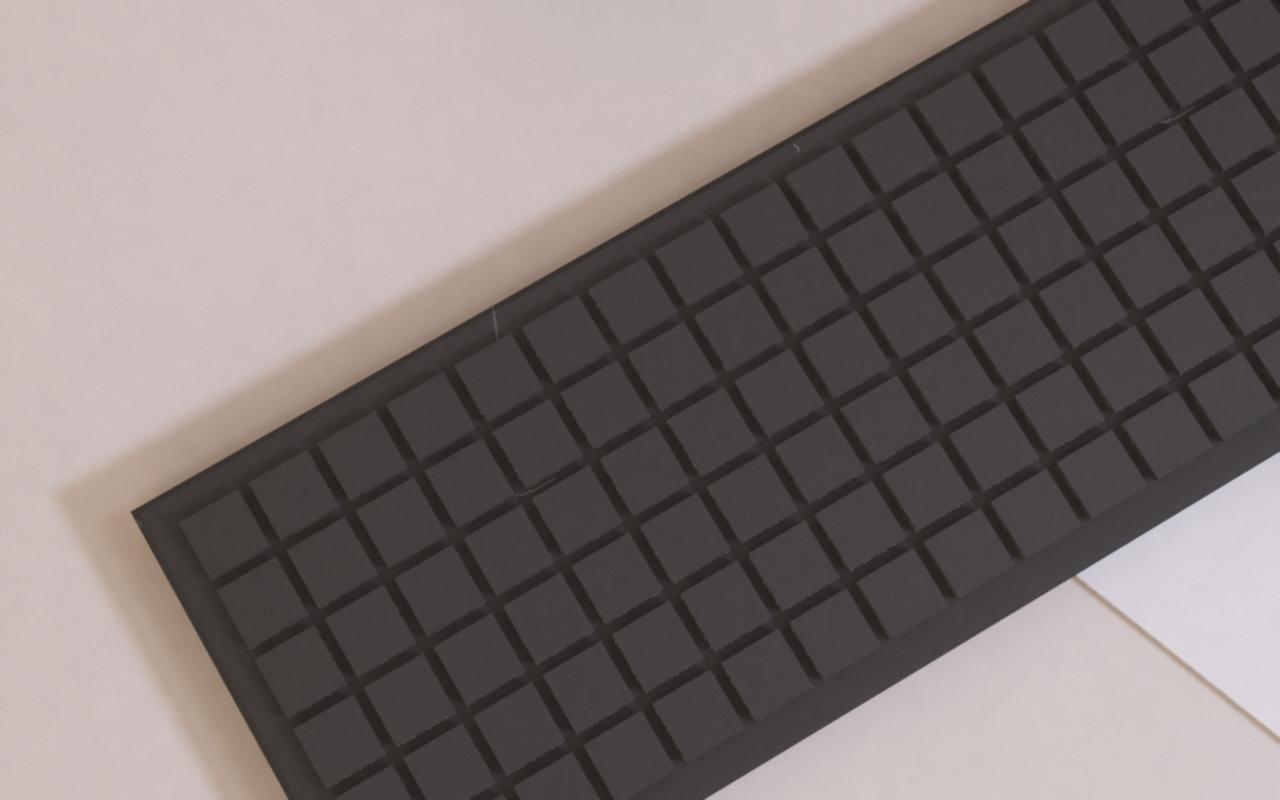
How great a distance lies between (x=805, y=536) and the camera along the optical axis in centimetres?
49.9

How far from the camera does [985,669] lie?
0.512 meters

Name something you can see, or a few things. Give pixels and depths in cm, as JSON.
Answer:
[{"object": "keyboard", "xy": [770, 430], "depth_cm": 50.4}]

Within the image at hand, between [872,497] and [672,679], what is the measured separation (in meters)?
0.065

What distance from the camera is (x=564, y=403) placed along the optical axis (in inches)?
19.98

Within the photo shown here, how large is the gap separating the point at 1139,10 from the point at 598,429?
0.174 metres

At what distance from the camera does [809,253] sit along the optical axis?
0.512 metres

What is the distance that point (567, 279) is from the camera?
1.685 ft

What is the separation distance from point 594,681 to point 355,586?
6.2cm

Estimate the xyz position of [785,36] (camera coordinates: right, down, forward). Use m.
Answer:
(0.038, -0.095, 0.543)

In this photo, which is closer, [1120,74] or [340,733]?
[340,733]

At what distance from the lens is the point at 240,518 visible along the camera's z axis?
19.62 inches

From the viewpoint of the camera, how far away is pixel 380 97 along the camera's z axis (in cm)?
53.9

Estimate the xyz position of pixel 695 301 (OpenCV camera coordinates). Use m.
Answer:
(0.014, -0.024, 0.510)

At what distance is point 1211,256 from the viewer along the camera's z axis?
51.3 centimetres

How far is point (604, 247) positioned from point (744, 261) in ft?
0.115

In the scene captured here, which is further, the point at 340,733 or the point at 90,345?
the point at 90,345
